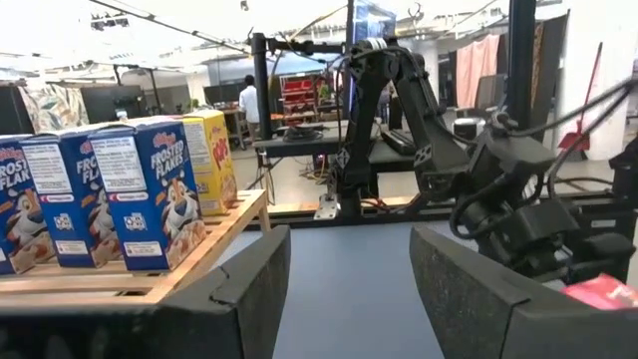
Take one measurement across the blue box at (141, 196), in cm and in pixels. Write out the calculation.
Actual size ≈ 7.7 cm
Edge pixels: (109, 206), (195, 182)
Apparent size = √((195 - 109)² + (206 - 182)²) = 89 px
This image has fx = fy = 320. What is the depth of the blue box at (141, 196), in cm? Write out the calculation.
Distance from the camera = focal length × actual size / apparent size = 320 × 7.7 / 89 = 27.7 cm
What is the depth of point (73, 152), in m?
0.28
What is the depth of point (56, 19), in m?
4.35
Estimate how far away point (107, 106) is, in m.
4.05
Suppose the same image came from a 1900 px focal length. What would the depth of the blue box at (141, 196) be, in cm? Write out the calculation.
Distance from the camera = focal length × actual size / apparent size = 1900 × 7.7 / 89 = 164.4 cm
